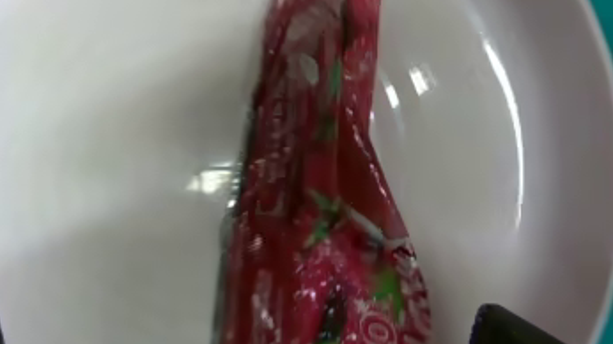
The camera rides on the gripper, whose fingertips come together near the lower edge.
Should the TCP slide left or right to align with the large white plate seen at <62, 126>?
left
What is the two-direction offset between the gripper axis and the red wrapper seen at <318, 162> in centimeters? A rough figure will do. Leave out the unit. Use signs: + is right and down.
(2, -1)
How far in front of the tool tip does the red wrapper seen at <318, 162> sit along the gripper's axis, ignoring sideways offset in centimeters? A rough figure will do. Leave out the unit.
4
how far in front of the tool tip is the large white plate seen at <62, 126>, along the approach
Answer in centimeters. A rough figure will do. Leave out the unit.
7
